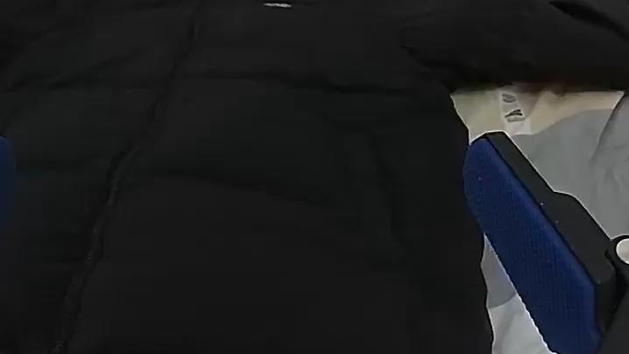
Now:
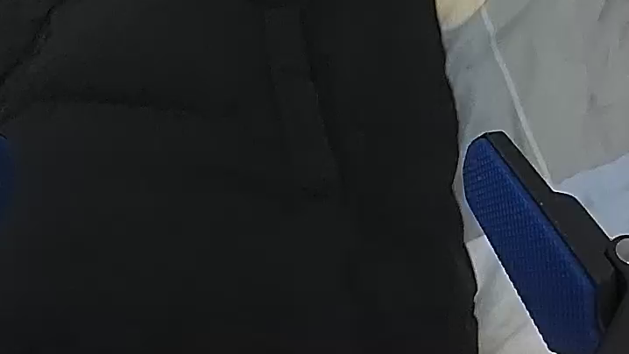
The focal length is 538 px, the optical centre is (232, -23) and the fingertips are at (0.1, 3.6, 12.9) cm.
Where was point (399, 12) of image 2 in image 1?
[443, 144]
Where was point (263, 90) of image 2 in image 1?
[339, 191]
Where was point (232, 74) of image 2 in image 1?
[316, 177]
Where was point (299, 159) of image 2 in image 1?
[366, 240]
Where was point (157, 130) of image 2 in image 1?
[259, 210]
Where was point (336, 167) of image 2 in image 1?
[393, 248]
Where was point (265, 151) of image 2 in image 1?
[342, 233]
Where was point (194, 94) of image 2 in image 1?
[287, 188]
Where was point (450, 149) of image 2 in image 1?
[477, 241]
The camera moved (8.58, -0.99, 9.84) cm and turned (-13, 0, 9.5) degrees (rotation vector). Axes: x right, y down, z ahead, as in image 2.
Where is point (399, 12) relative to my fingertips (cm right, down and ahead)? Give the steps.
In image 1: (443, 144)
Lens distortion: too large to triangulate
Estimated depth ≈ 34.7 cm
Right of the camera ≈ 11.2 cm
Down from the camera ≈ 2.3 cm
From the fingertips = (right, down, depth) - fingertips = (11.2, 2.3, 34.7) - (0.1, 3.6, 12.9) = (11.1, -1.3, 21.8) cm
Is that point where the fingertips would close? no
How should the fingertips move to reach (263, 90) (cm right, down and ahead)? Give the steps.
In image 1: (339, 191)
Lens distortion: too large to triangulate
Estimated depth ≈ 32.4 cm
Right of the camera = (x - centre x) * depth / focal length = (263 - 232) * 32.4 / 538 = 1.9 cm
Down from the camera = (y - centre y) * depth / focal length = (90 - (-23)) * 32.4 / 538 = 6.8 cm
From the fingertips = (right, down, depth) - fingertips = (1.9, 6.8, 32.4) - (0.1, 3.6, 12.9) = (1.8, 3.2, 19.5) cm
Is that point where the fingertips would close? no
